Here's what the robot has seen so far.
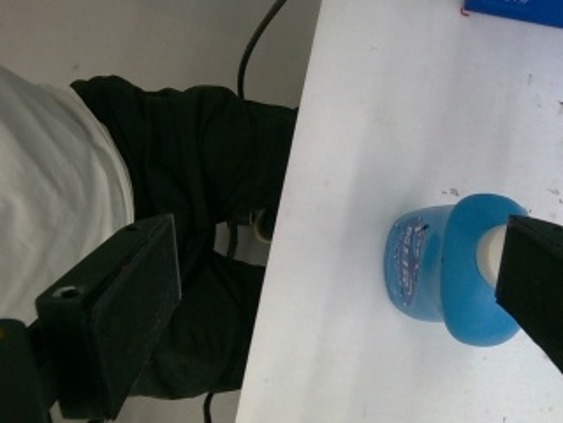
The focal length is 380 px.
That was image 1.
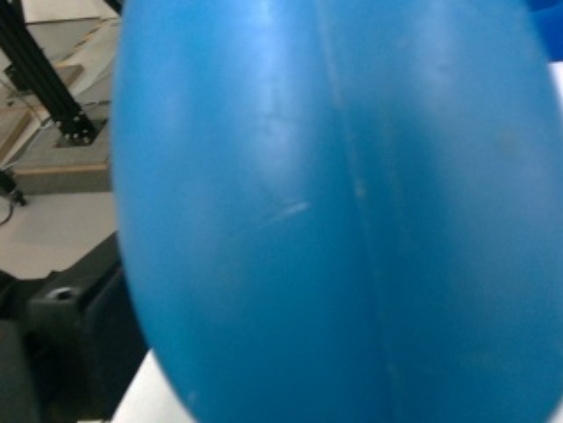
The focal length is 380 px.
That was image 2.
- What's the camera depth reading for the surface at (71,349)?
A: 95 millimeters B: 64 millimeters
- B
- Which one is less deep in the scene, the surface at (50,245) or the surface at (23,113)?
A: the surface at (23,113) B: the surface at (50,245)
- B
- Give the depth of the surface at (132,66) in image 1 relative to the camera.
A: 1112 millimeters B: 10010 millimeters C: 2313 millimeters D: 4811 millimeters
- A
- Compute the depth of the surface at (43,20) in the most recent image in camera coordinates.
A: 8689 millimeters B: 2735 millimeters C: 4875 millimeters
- B
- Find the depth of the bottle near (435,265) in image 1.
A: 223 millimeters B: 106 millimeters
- A
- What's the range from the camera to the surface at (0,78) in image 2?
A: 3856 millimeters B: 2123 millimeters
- B
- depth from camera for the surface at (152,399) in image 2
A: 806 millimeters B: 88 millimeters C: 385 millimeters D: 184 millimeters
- D
